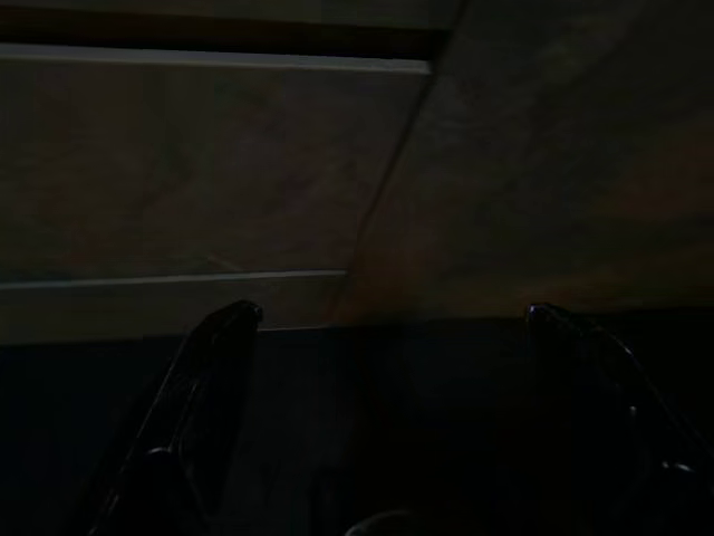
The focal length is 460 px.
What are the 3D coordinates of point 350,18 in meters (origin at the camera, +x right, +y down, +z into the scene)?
(-0.003, -0.084, 0.153)

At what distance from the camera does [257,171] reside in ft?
0.77

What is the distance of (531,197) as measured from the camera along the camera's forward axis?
11.76 inches

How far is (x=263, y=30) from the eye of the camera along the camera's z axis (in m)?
0.16

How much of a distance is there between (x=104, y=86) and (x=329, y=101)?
0.09 metres

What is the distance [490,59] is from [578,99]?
5.7 centimetres

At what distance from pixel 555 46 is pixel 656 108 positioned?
83 mm

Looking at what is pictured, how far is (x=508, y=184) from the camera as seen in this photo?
27.8 centimetres

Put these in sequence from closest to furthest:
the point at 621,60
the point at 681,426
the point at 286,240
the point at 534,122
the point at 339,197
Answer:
the point at 681,426 → the point at 621,60 → the point at 534,122 → the point at 339,197 → the point at 286,240

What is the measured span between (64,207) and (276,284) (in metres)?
0.20

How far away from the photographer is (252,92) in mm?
180

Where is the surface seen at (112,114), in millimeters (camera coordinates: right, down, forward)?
(-101, -62, 183)

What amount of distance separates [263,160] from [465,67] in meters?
0.10

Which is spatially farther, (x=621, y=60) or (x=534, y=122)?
(x=534, y=122)

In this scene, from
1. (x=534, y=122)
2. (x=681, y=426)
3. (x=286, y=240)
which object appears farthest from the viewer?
(x=286, y=240)

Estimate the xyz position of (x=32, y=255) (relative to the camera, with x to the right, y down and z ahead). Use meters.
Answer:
(-0.223, -0.007, 0.305)

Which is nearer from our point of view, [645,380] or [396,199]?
[645,380]

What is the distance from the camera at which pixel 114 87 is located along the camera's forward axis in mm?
170

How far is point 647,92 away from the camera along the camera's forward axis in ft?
0.67

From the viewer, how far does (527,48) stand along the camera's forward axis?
0.568 ft

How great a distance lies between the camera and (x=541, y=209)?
0.32 m

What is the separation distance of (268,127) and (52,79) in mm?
81

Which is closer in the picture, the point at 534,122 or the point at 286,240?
the point at 534,122
